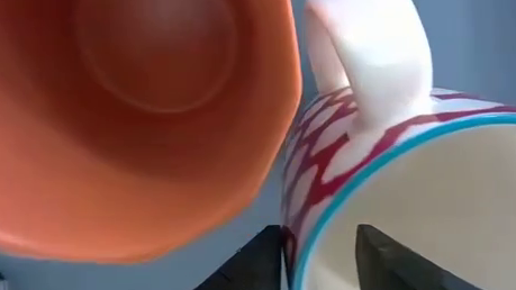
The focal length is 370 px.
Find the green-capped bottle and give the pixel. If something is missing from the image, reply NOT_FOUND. NOT_FOUND
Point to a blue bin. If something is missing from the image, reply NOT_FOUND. NOT_FOUND
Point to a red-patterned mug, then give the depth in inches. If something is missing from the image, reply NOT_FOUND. (463, 196), 5 inches
